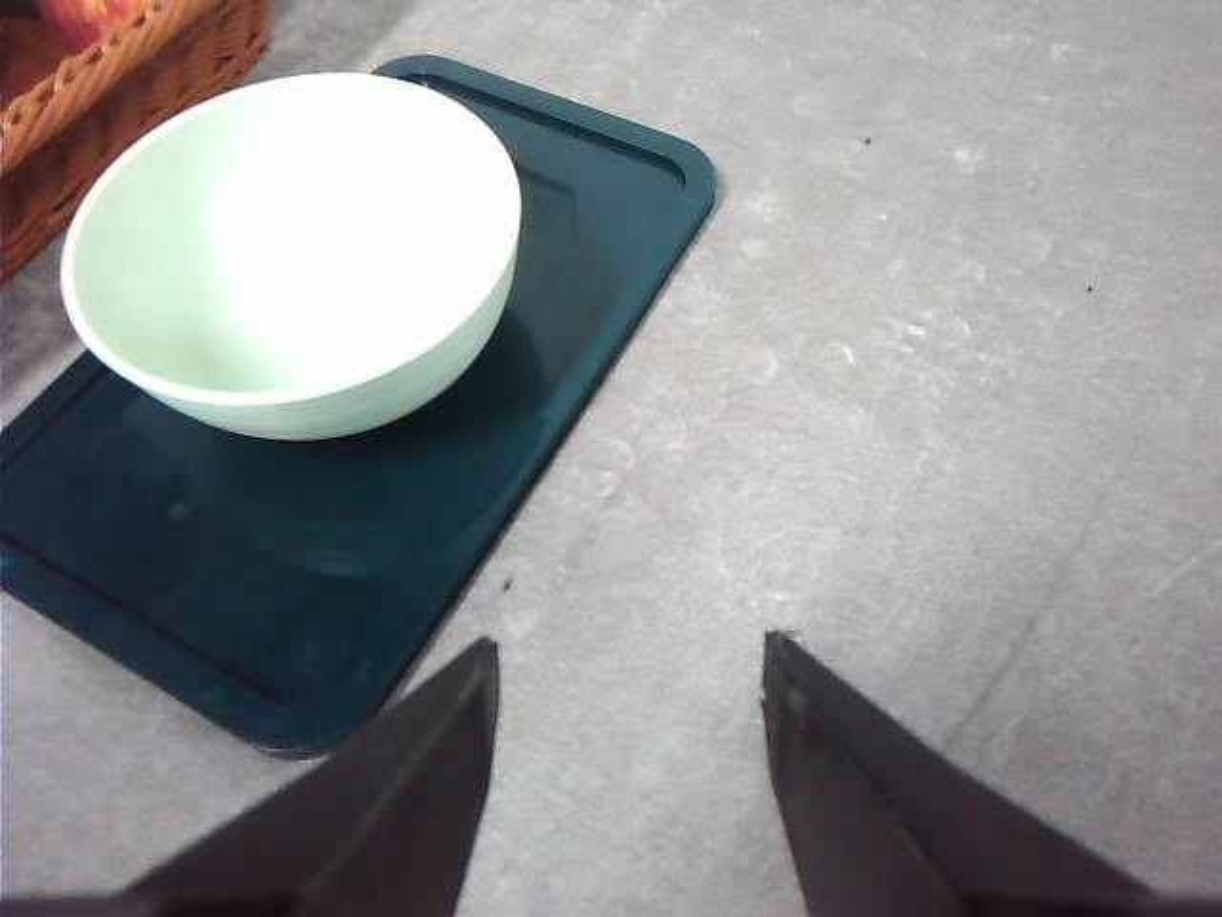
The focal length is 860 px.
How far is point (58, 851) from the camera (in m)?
0.228
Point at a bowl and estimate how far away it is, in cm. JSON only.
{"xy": [291, 258], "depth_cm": 30.5}
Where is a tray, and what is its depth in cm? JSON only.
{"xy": [273, 581], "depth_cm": 26.2}
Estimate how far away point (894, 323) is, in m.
0.313
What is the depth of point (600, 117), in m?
0.358
